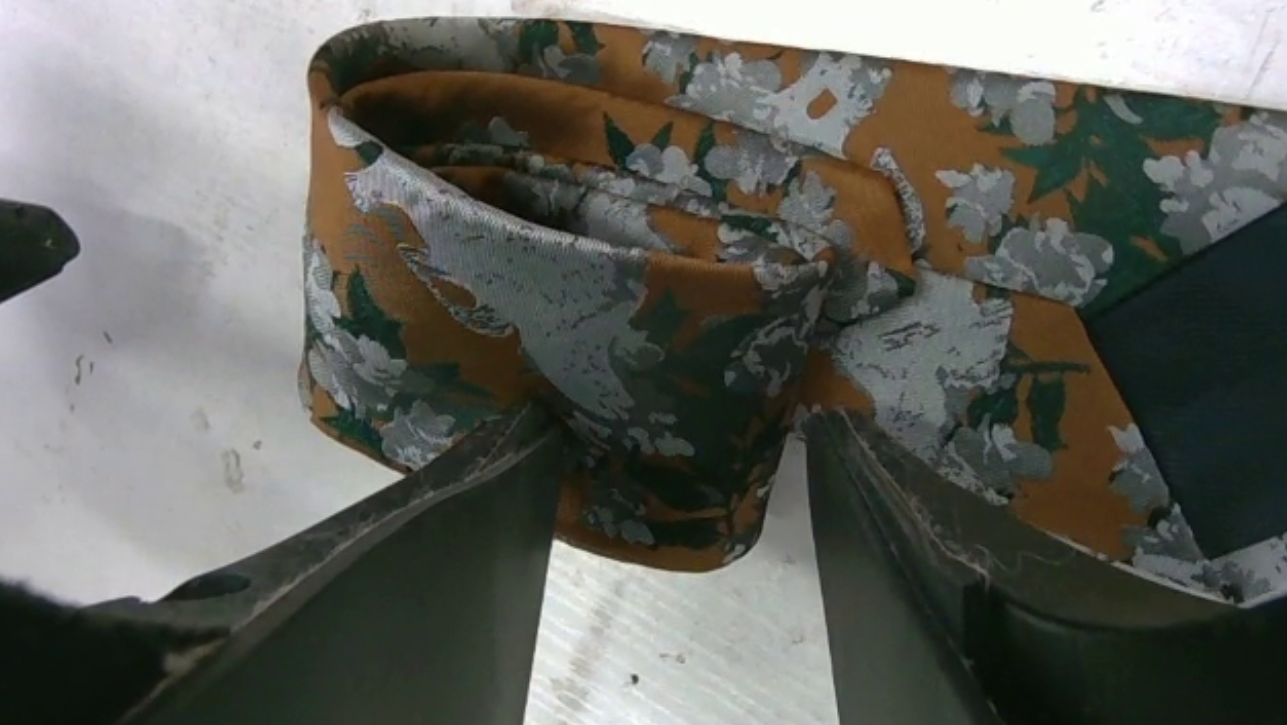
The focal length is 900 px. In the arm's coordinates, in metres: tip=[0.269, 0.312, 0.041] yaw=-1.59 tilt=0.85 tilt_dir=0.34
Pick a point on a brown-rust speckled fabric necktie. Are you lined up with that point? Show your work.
Brown-rust speckled fabric necktie: pixel (902, 237)
Where the gripper would land if lowered vertically: (681, 422)
Gap right in the picture ≈ 0.032 m
Gap up in the picture ≈ 0.031 m
Picture right, in the arm's axes = (cos(yaw), sin(yaw)) = (cos(-1.59), sin(-1.59)) = (-0.019, -1.000)
Picture up, in the arm's axes = (-sin(yaw), cos(yaw)) = (1.000, -0.019)
Move = gap right · picture right + gap up · picture up = 0.032 · (-0.019, -1.000) + 0.031 · (1.000, -0.019) = (0.030, -0.033) m
Target = tip + move = (0.269, 0.312) + (0.030, -0.033) = (0.299, 0.279) m
Distance to move = √(0.030² + (-0.033)²) = 0.045 m
Lined up (within 0.02 m)? 0.045 ≥ 0.02, so no
